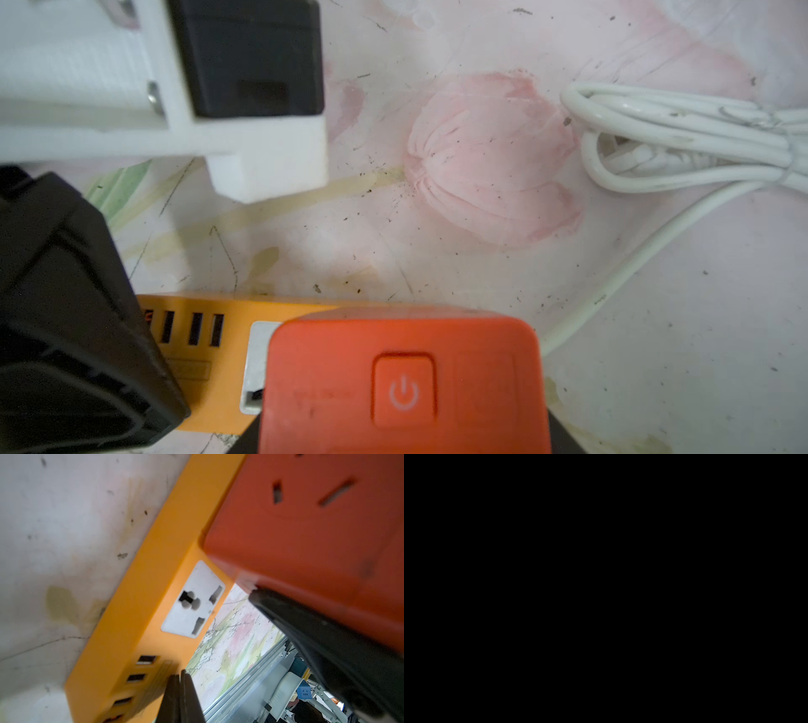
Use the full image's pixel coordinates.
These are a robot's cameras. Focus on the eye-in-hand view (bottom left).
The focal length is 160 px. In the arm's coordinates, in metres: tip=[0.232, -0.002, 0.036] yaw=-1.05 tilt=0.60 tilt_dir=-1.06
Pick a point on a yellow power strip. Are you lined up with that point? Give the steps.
Yellow power strip: at (142, 603)
Going straight down, the gripper lands at: (153, 647)
Gap right in the picture ~ -0.014 m
Gap up in the picture ~ 0.053 m
Picture right, in the arm's axes = (cos(yaw), sin(yaw)) = (cos(-1.05), sin(-1.05)) = (0.498, -0.867)
Picture up, in the arm's axes = (-sin(yaw), cos(yaw)) = (0.867, 0.498)
Move = gap right * picture right + gap up * picture up = -0.014 * (0.498, -0.867) + 0.053 * (0.867, 0.498) = (0.039, 0.039) m
New position = tip + move = (0.232, -0.002) + (0.039, 0.039) = (0.271, 0.037) m
Distance to move = sqrt(0.039**2 + 0.039**2) = 0.055 m
Lined up (within 0.02 m)? 0.055 >= 0.02, so no
